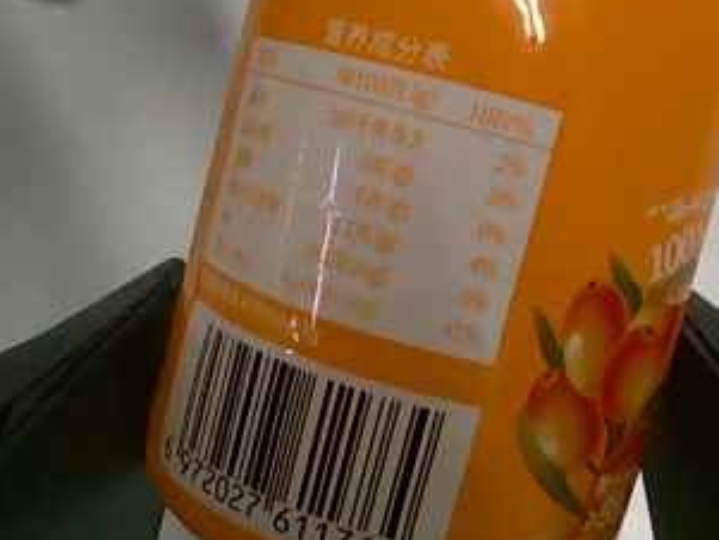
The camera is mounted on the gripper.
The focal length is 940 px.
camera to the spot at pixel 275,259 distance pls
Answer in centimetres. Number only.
9.8

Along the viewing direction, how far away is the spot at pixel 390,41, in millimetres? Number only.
93

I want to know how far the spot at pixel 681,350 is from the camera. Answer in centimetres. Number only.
11.2

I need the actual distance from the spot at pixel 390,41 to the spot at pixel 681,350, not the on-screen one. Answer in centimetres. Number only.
5.2

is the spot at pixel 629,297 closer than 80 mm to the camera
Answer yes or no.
No

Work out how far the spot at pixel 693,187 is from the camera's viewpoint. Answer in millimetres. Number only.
99

